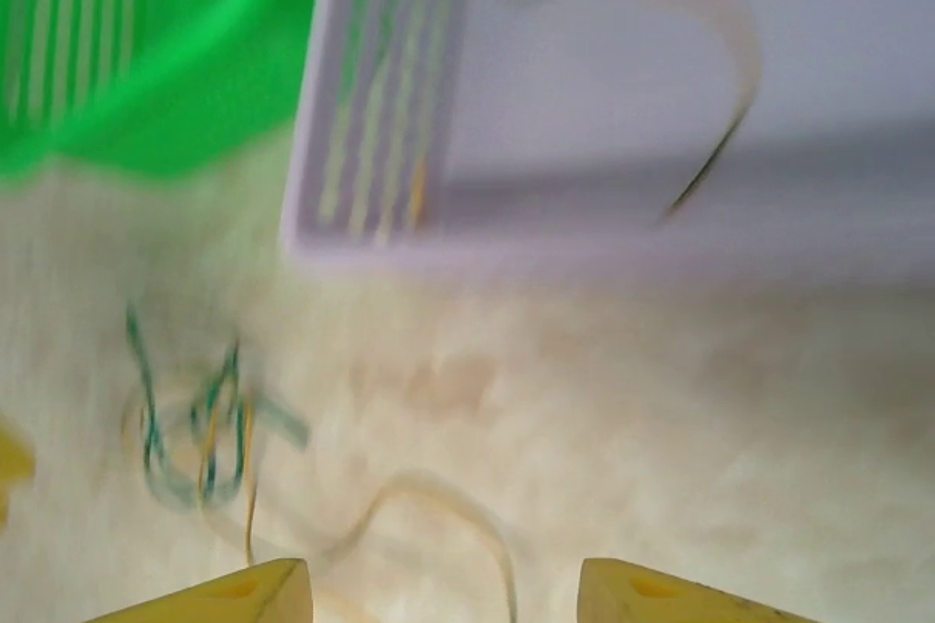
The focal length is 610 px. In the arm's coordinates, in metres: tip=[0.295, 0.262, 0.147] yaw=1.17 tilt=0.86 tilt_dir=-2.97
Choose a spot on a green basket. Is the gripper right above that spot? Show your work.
Green basket: pixel (148, 79)
Spot straight below the gripper: (655, 545)
Offset right in the image ≈ -0.157 m
Offset up in the image ≈ 0.179 m
Image right, in the arm's axes = (cos(yaw), sin(yaw)) = (cos(1.17), sin(1.17)) = (0.390, 0.921)
Image up, in the arm's axes = (-sin(yaw), cos(yaw)) = (-0.921, 0.390)
Move = offset right × image right + offset up × image up = -0.157 × (0.390, 0.921) + 0.179 × (-0.921, 0.390) = (-0.226, -0.075) m
Target = tip + move = (0.295, 0.262) + (-0.226, -0.075) = (0.069, 0.187) m
Length of the move = √((-0.226)² + (-0.075)²) = 0.238 m
Lined up (within 0.02 m)? 0.238 ≥ 0.02, so no
